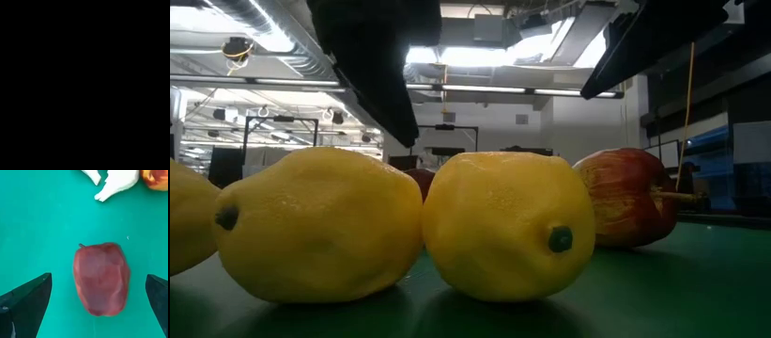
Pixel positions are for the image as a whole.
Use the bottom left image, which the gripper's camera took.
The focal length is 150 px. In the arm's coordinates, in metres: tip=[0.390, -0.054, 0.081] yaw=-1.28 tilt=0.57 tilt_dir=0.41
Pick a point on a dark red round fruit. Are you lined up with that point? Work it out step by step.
Dark red round fruit: at (101, 278)
Spot straight below the gripper: (95, 284)
Offset right in the image ≈ 0.007 m
Offset up in the image ≈ 0.005 m
Image right, in the arm's axes = (cos(yaw), sin(yaw)) = (cos(-1.28), sin(-1.28)) = (0.287, -0.958)
Image up, in the arm's axes = (-sin(yaw), cos(yaw)) = (0.958, 0.287)
Move = offset right × image right + offset up × image up = 0.007 × (0.287, -0.958) + 0.005 × (0.958, 0.287) = (0.007, -0.005) m
New position = tip + move = (0.390, -0.054) + (0.007, -0.005) = (0.397, -0.059) m
Length of the move = √(0.007² + (-0.005)²) = 0.009 m
Lined up (within 0.02 m)? 0.009 < 0.02, so yes
